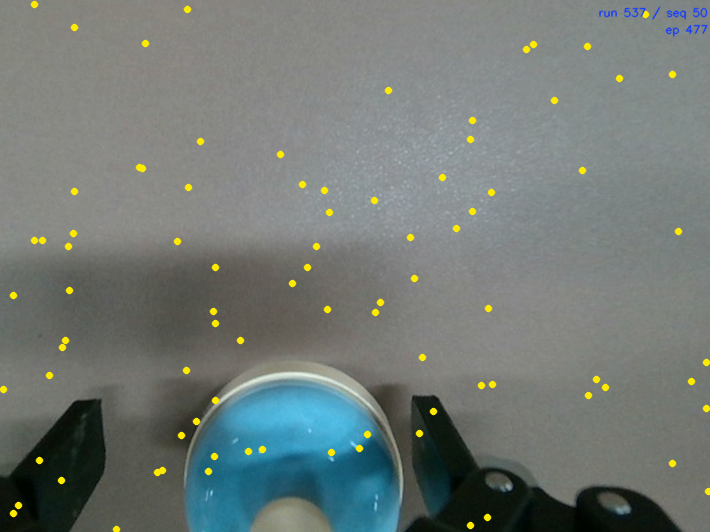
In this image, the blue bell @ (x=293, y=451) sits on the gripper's right.
